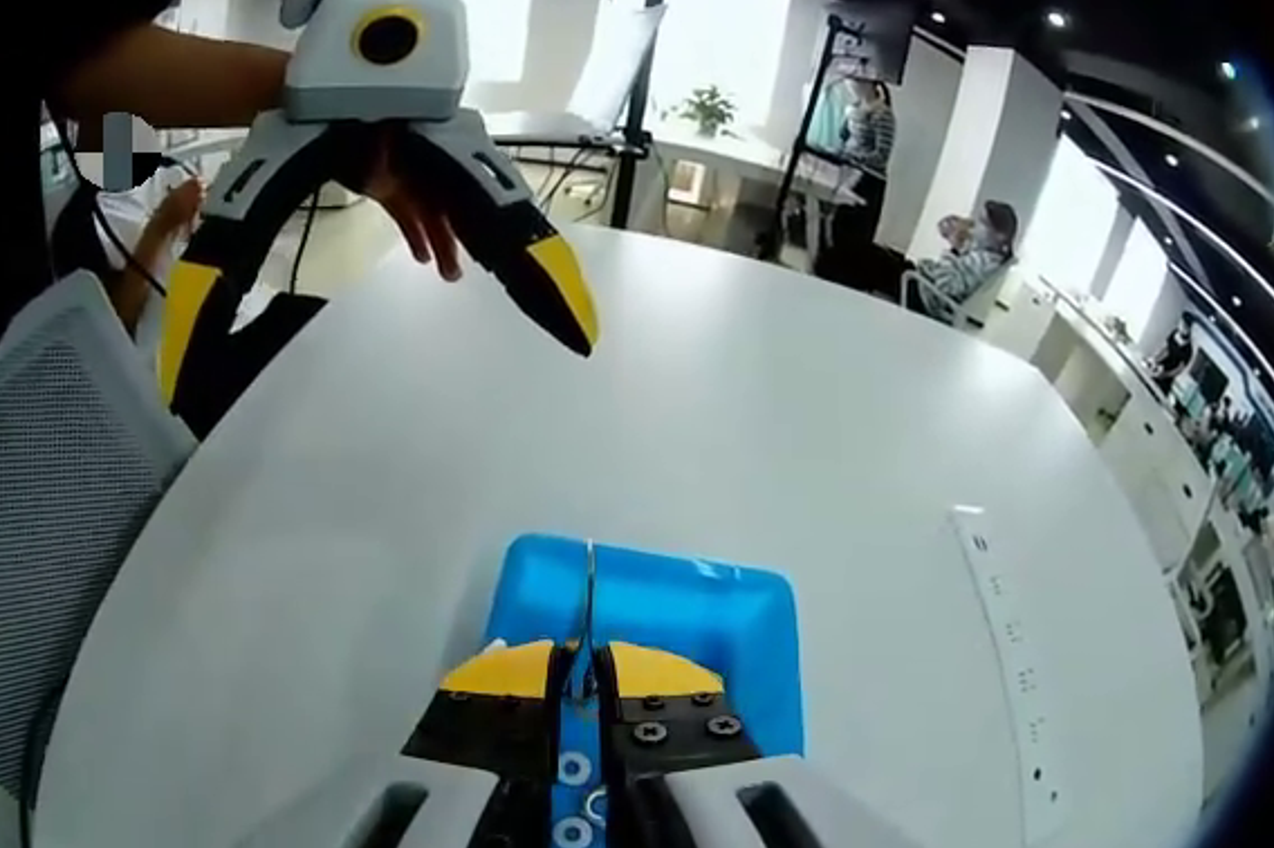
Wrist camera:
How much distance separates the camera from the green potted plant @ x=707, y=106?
The z-distance from the camera to the green potted plant @ x=707, y=106 is 235.5 centimetres.
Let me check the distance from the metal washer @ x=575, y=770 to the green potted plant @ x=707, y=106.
The distance of the metal washer @ x=575, y=770 from the green potted plant @ x=707, y=106 is about 316.0 centimetres.
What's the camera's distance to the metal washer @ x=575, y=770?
Looking through the camera, the metal washer @ x=575, y=770 is about 15.7 centimetres away.
